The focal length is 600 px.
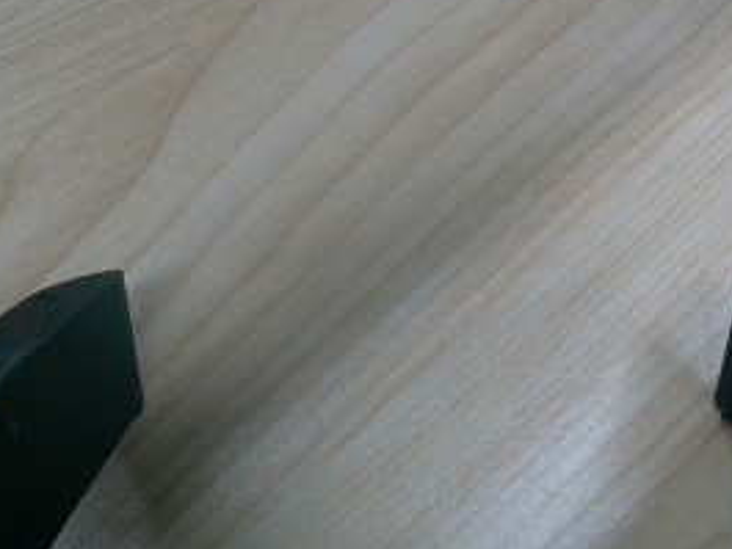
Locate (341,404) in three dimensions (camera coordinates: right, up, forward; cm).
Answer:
(-0.4, -2.1, 9.8)

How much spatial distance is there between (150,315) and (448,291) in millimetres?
52

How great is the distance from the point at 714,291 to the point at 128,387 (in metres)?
0.10

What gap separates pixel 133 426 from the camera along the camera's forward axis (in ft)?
0.32

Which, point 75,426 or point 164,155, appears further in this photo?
point 164,155

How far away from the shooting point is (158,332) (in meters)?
0.10

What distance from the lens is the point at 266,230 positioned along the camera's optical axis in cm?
11.0

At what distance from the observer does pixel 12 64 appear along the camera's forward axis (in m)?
0.13

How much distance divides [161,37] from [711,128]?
114 millimetres

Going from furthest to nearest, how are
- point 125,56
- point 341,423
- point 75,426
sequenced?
point 125,56 > point 341,423 > point 75,426

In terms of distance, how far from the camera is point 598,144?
11.6 centimetres

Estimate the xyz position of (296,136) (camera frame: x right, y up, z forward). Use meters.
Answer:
(-0.013, 0.027, 0.118)

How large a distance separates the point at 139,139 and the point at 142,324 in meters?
0.04

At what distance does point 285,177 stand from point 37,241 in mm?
46

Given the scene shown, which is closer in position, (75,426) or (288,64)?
(75,426)

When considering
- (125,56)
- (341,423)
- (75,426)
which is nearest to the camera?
(75,426)

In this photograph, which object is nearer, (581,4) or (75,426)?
(75,426)

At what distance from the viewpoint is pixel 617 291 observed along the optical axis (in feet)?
0.34

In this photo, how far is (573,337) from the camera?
0.333 ft

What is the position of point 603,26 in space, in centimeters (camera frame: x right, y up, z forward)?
(5.0, 5.3, 12.7)

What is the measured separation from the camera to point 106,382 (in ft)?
0.26

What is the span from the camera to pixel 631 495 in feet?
0.30

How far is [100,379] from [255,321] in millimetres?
30
